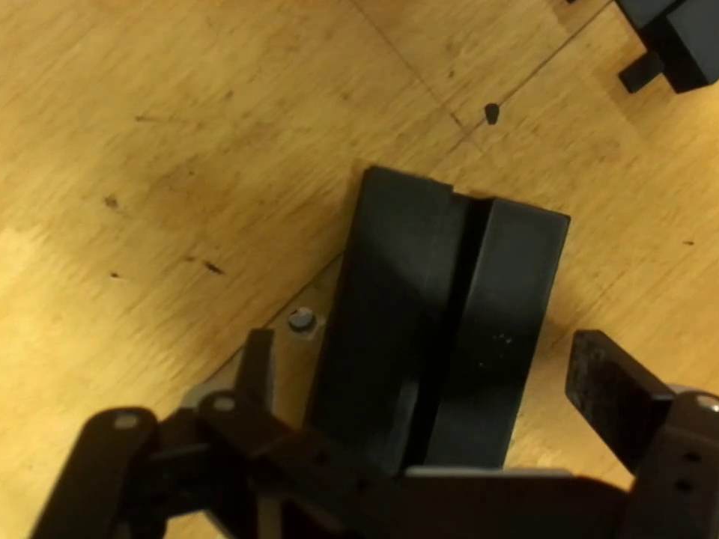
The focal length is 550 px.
straight-line distance the spot at pixel (401, 29) to the spot at pixel (307, 299) (cm) ... 9.0
distance from the spot at pixel (28, 34) to the spot at pixel (670, 391) (cm) ... 19.6
the spot at pixel (684, 190) depth from viewpoint (cm) ... 19.3
